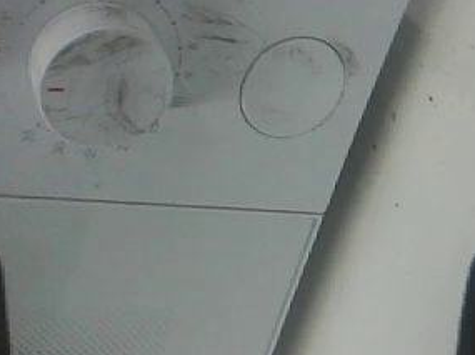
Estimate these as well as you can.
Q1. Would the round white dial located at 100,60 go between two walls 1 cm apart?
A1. no

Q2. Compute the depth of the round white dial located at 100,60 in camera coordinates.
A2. about 21.6 cm

